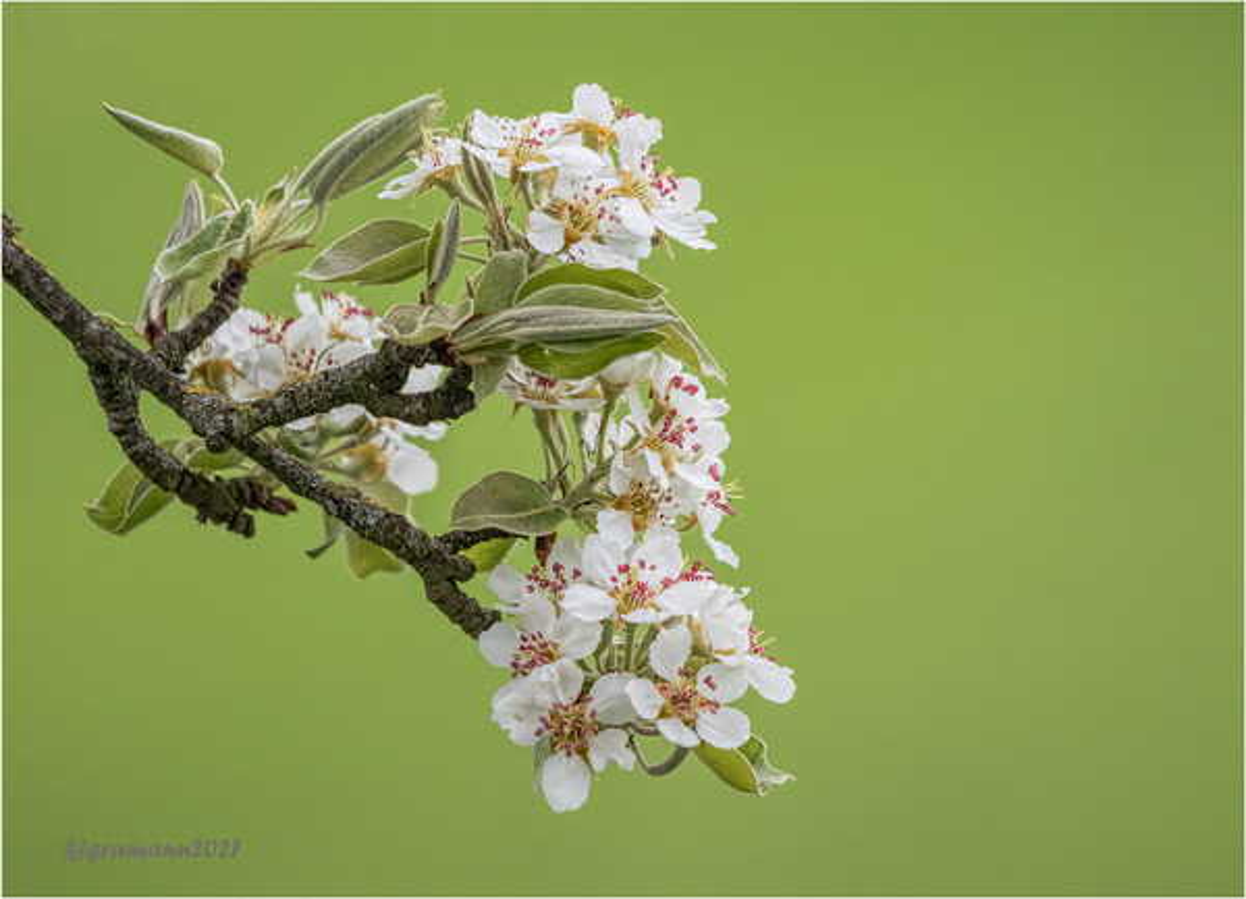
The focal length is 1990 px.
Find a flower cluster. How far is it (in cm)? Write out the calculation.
Pixel: (630, 590)
Opposite edges: (576, 806), (651, 358)
Size in pixels = sqrt((651 - 576)^2 + (806 - 358)^2) = 454 px
True size ≈ 9.4 cm
Distance from the camera = focal length * true size / size in pixels = 1990 * 9.4 / 454 = 41.2 cm
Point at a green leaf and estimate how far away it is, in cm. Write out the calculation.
Pixel: (553, 327)
Opposite edges: (455, 335), (673, 316)
Size in pixels = sqrt((673 - 455)^2 + (335 - 316)^2) = 219 px
True size ≈ 4.4 cm
Distance from the camera = focal length * true size / size in pixels = 1990 * 4.4 / 219 = 40.0 cm
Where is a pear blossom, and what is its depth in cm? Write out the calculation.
Pixel: (636, 582)
Opposite edges: (567, 588), (711, 580)
Size in pixels = sqrt((711 - 567)^2 + (588 - 580)^2) = 144 px
True size ≈ 2.9 cm
Distance from the camera = focal length * true size / size in pixels = 1990 * 2.9 / 144 = 40.1 cm
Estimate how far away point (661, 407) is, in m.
0.42
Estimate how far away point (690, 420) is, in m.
0.42
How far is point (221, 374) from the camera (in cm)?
49.8
